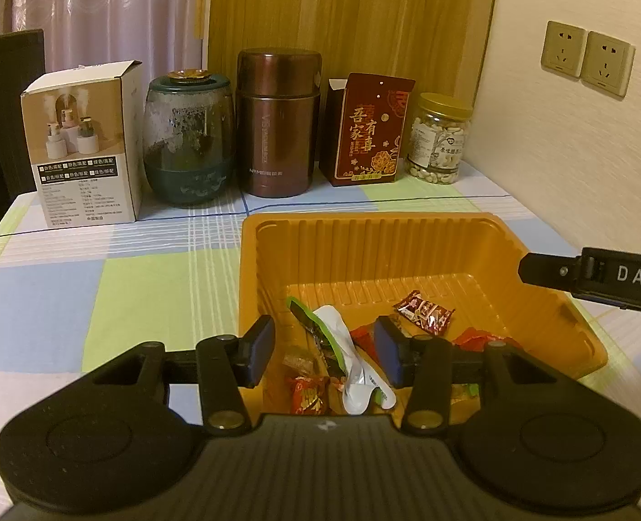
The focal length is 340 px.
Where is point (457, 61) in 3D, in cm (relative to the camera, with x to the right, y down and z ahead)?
(25.0, -36.2, 50.8)

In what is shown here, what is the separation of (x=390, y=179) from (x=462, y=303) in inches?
10.13

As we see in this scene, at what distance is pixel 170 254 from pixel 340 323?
196mm

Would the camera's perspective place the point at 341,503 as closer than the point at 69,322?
Yes

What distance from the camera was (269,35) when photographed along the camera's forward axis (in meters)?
0.397

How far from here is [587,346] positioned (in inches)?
8.02

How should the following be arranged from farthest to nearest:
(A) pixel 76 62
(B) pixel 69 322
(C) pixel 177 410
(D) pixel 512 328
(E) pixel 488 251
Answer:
(A) pixel 76 62, (E) pixel 488 251, (D) pixel 512 328, (B) pixel 69 322, (C) pixel 177 410

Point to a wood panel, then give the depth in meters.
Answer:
[349,11], 0.404 meters

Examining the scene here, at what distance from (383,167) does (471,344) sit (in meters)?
0.319

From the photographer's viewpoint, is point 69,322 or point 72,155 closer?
point 69,322

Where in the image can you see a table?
(84, 279)

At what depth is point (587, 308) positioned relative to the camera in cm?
32.1

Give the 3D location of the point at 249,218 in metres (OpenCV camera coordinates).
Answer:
(-0.063, -0.036, 0.294)

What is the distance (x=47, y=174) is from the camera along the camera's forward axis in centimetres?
29.3

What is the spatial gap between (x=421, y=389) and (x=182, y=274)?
292 millimetres

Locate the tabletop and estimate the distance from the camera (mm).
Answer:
[107, 270], 304 mm

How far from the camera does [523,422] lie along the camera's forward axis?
54mm

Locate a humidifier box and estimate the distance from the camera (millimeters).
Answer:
(84, 148), 294 millimeters

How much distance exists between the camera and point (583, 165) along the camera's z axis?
0.389m

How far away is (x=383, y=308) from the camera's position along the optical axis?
12.19 inches

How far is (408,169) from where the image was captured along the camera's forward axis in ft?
1.809
